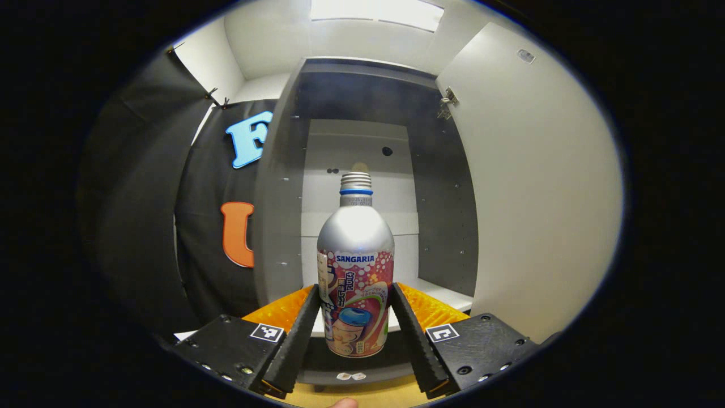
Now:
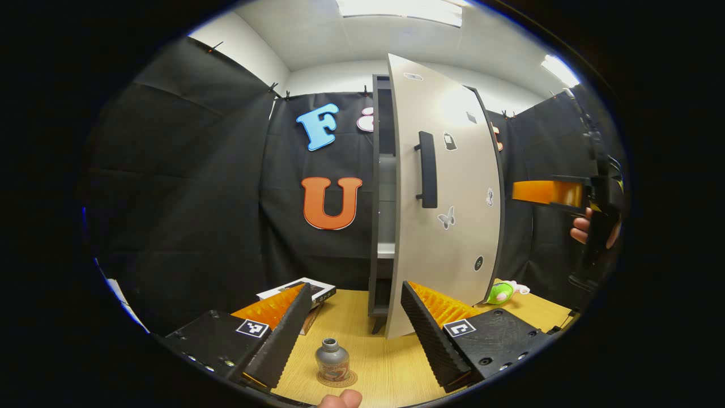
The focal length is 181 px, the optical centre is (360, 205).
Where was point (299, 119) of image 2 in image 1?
[229, 129]
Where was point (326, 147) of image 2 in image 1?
[252, 164]
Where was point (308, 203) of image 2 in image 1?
[228, 233]
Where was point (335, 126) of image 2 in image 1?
[265, 138]
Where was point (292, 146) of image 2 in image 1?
[216, 162]
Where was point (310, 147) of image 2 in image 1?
[235, 164]
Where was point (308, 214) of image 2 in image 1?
[228, 247]
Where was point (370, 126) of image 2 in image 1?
hidden
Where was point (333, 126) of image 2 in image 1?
[264, 137]
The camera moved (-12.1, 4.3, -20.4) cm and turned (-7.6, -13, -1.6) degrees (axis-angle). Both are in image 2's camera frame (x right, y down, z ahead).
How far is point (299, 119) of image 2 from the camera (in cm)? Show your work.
Match in image 1: (229, 129)
Lens distortion: too large to triangulate
Estimated depth ~ 92.5 cm
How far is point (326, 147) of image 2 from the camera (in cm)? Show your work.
Match in image 1: (252, 164)
Lens distortion: too large to triangulate
Estimated depth ~ 91.5 cm
